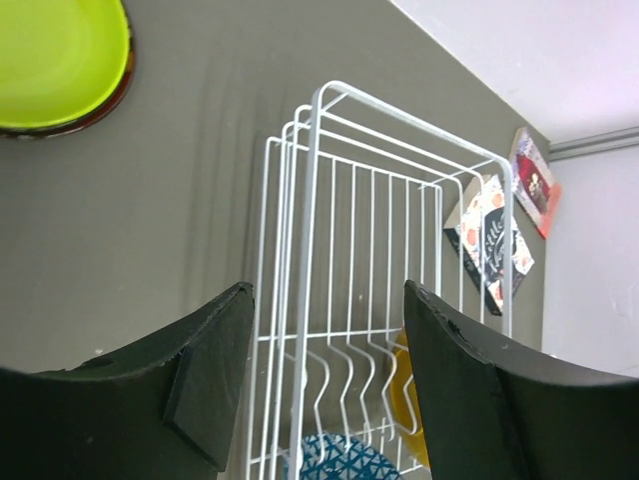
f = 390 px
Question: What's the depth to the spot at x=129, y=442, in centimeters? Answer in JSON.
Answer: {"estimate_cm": 6.3}

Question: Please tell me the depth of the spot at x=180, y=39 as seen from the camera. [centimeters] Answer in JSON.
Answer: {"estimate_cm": 34.4}

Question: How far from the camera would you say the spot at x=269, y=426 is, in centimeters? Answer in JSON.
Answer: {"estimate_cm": 38.2}

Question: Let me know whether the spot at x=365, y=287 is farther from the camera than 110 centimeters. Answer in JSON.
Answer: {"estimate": false}

